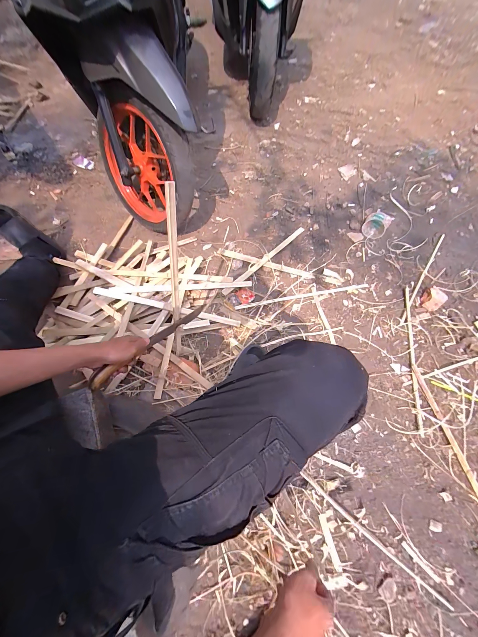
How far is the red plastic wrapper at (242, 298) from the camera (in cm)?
94.6
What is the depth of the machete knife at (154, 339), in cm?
65.5
